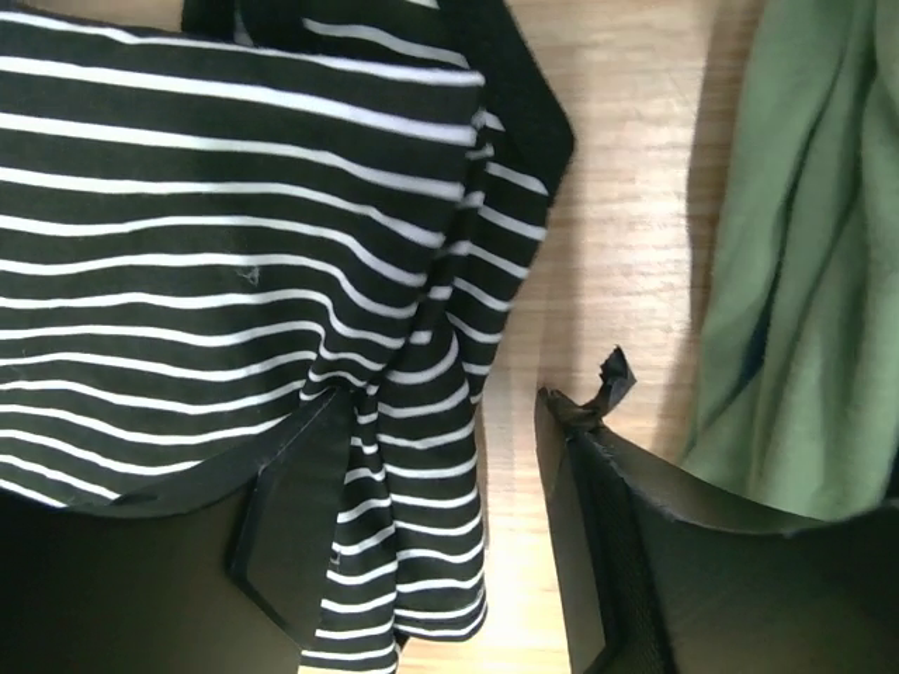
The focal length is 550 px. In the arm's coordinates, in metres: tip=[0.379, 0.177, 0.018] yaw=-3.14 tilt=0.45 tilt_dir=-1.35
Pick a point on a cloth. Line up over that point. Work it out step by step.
Cloth: pixel (794, 431)
Where the gripper would land: (441, 402)
Error right in the image ≈ 0.076 m
Error up in the image ≈ 0.015 m, after correcting for the viewing angle (in raw pixels, the point is below the landing spot)
Image right, in the arm's axes = (cos(yaw), sin(yaw)) = (cos(-3.14), sin(-3.14)) = (-1.000, -0.002)
Image up, in the arm's axes = (-sin(yaw), cos(yaw)) = (0.002, -1.000)
Move = error right × image right + error up × image up = 0.076 × (-1.000, -0.002) + 0.015 × (0.002, -1.000) = (-0.076, -0.015) m
Target = tip + move = (0.379, 0.177) + (-0.076, -0.015) = (0.303, 0.162) m
Length of the move = √((-0.076)² + (-0.015)²) = 0.077 m
Lined up before moving (within 0.02 m)? 0.077 ≥ 0.02, so no
